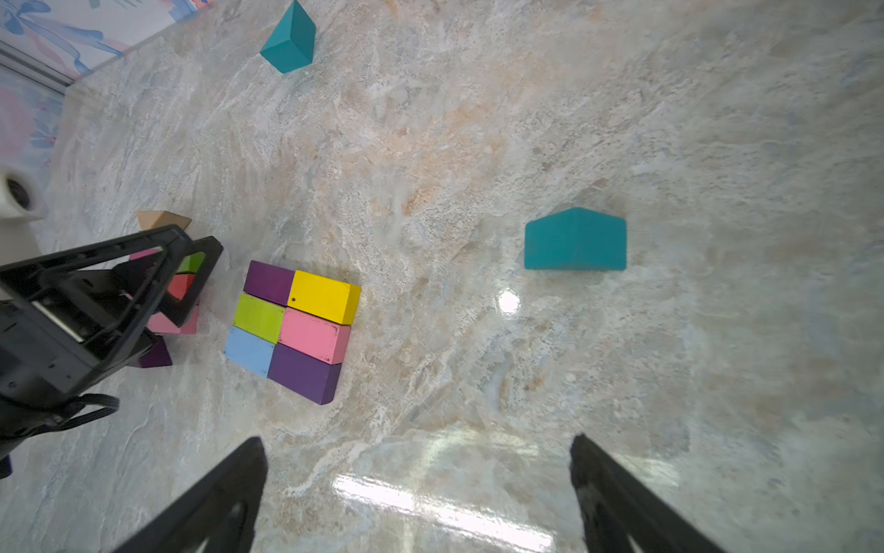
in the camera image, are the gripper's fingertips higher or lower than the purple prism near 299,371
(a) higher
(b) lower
(b) lower

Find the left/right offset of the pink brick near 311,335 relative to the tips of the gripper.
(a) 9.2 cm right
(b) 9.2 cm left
(b) 9.2 cm left

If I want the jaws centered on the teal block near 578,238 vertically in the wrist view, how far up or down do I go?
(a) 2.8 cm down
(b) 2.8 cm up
(b) 2.8 cm up

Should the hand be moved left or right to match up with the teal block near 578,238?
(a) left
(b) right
(b) right

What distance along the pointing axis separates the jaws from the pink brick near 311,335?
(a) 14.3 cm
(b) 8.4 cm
(a) 14.3 cm

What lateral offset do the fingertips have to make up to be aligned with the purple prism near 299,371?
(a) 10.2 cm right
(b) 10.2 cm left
(b) 10.2 cm left

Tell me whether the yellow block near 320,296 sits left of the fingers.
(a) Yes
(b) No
(a) Yes

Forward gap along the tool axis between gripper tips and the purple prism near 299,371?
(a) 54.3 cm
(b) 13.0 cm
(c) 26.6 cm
(b) 13.0 cm

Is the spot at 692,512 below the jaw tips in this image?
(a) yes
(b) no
(a) yes

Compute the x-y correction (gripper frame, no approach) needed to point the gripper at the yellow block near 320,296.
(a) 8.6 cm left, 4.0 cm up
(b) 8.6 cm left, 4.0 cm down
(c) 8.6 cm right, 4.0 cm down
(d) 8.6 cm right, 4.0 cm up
(b) 8.6 cm left, 4.0 cm down

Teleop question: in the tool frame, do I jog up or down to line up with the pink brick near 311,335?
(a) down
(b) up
(a) down

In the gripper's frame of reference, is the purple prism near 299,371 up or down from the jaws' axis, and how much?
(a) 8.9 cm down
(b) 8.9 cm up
(a) 8.9 cm down

